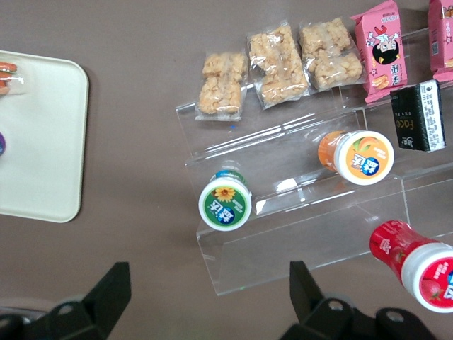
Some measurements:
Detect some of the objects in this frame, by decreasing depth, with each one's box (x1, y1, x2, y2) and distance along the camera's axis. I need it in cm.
1. clear acrylic display stand: [176, 30, 453, 295]; 45.4 cm
2. white tray: [0, 51, 88, 222]; 45.0 cm
3. packaged beige snack: [248, 21, 309, 109]; 38.6 cm
4. packaged beige snack: [195, 52, 248, 121]; 38.1 cm
5. packaged beige snack: [299, 18, 366, 91]; 38.0 cm
6. pink snack bag: [351, 0, 407, 103]; 35.0 cm
7. black small box: [390, 80, 446, 152]; 29.1 cm
8. red plastic bottle: [369, 220, 453, 313]; 22.0 cm

